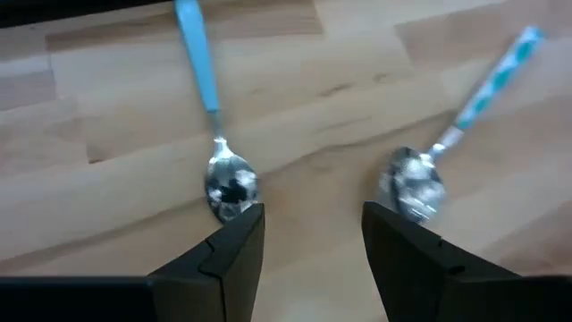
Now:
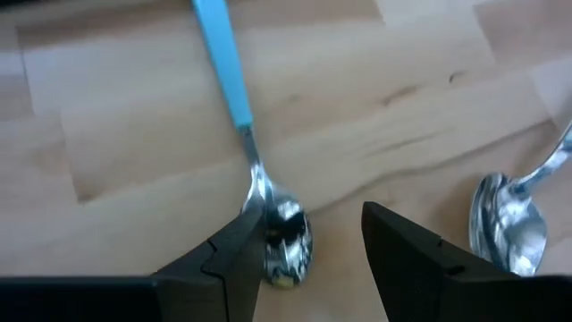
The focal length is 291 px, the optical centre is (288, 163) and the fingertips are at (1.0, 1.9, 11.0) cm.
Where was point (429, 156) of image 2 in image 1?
[358, 135]
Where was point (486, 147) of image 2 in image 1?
[402, 128]
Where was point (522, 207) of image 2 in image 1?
[427, 172]
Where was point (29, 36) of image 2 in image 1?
[55, 42]
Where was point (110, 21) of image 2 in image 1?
[117, 33]
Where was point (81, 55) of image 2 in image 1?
[94, 56]
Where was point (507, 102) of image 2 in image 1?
[420, 96]
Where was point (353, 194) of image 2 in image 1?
[297, 162]
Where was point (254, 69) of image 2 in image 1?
[225, 69]
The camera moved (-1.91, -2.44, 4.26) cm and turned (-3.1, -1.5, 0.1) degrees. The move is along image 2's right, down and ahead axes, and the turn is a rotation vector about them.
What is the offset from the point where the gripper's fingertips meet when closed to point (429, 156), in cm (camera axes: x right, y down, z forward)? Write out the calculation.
Match in image 1: (358, 135)
Lens distortion: small
Corrected for the turn = (358, 135) rotated by (3.1, 1.5, -0.1) degrees = (367, 119)
Disparity in x = 367 − 429 = -62 px
Pixels from centre = 367 − 288 = 79 px
Depth = (focal length × move right − pixels from centre × move ahead) / disparity = (291 × (-1.91) − 79 × 4.26) / (-62) = (-555.81 − 336.54) / (-62) = -892.35 / (-62) = 14.4 cm
Right of the camera = (x − centre x) × depth / focal length = (429 − 288) × 14.4 / 291 = 7.0 cm
Down from the camera = (y − centre y) × depth / focal length = (156 − 163) × 14.4 / 291 = -0.3 cm
Offset = (right, down, depth) − fingertips = (7.0, -0.3, 14.4) − (1.0, 1.9, 11.0) = (6.0, -2.2, 3.4) cm
Between the fingers? no
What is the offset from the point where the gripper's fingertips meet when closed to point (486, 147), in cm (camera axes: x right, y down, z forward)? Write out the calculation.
Match in image 1: (402, 128)
Lens distortion: small
Corrected for the turn = (402, 128) rotated by (3.1, 1.5, -0.1) degrees = (412, 111)
Disparity in x = 412 − 486 = -74 px
Pixels from centre = 412 − 288 = 124 px
Depth = (focal length × move right − pixels from centre × move ahead) / disparity = (291 × (-1.91) − 124 × 4.26) / (-74) = (-555.81 − 528.24) / (-74) = -1084.05 / (-74) = 14.6 cm
Right of the camera ≈ 10.1 cm
Down from the camera ≈ -0.8 cm
Offset = (right, down, depth) − fingertips = (10.1, -0.8, 14.6) − (1.0, 1.9, 11.0) = (9.1, -2.7, 3.6) cm
Between the fingers? no
